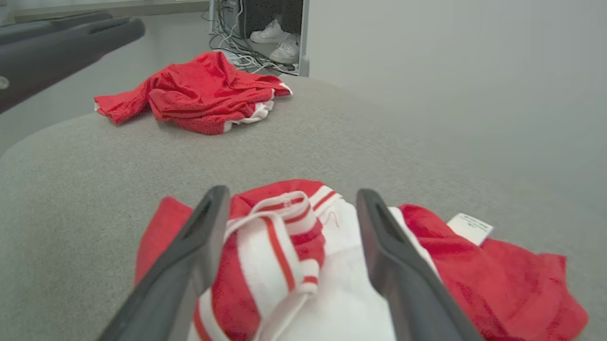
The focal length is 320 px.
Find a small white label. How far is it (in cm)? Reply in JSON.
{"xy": [465, 224], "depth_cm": 24.6}
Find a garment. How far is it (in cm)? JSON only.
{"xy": [211, 88], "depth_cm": 41.5}
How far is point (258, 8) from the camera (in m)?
1.890
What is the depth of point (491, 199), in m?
0.305
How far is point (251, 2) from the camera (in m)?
1.869
